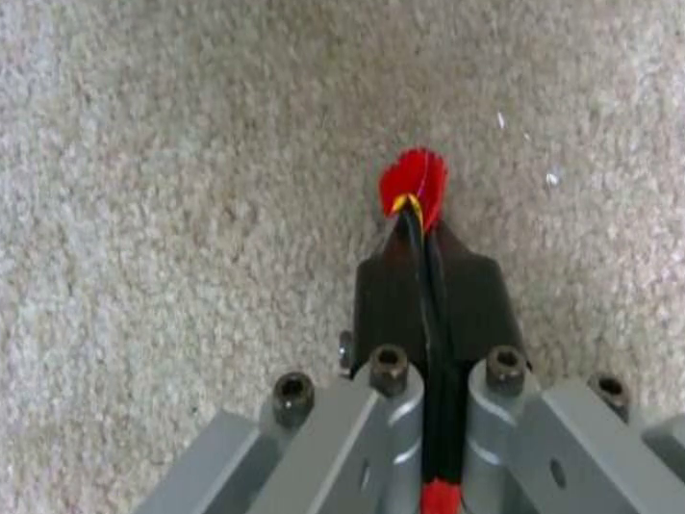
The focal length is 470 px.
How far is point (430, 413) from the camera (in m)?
0.100
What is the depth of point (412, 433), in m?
0.091
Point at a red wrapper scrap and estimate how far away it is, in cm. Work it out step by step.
Pixel: (414, 185)
Opposite edges: (381, 173), (442, 197)
Size in pixels = √((442 − 381)² + (197 − 173)²) = 66 px
Real size ≈ 1.7 cm
Depth = focal length × real size ÷ size in pixels = 470 × 1.7 ÷ 66 = 12.1 cm
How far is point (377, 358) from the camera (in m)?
0.093
